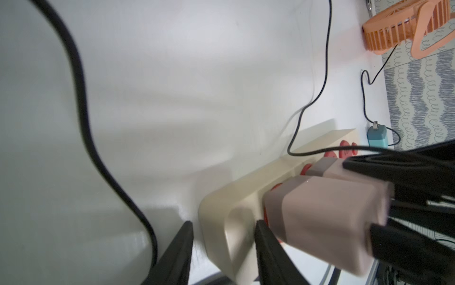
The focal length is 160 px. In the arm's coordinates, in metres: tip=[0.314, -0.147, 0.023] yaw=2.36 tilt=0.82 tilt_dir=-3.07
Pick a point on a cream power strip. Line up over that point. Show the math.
Cream power strip: at (231, 208)
Spot straight below the gripper: (225, 229)
Error right in the picture ≈ -0.004 m
Error up in the picture ≈ 0.014 m
Picture right, in the arm's axes = (cos(yaw), sin(yaw)) = (cos(2.36), sin(2.36)) = (-0.710, 0.704)
Picture up, in the arm's axes = (-sin(yaw), cos(yaw)) = (-0.704, -0.710)
Move = error right · picture right + error up · picture up = -0.004 · (-0.710, 0.704) + 0.014 · (-0.704, -0.710) = (-0.007, -0.013) m
Target = tip + move = (0.314, -0.147) + (-0.007, -0.013) = (0.307, -0.160) m
Length of the move = √((-0.007)² + (-0.013)²) = 0.015 m
Lined up already (within 0.02 m)? 0.015 < 0.02, so yes
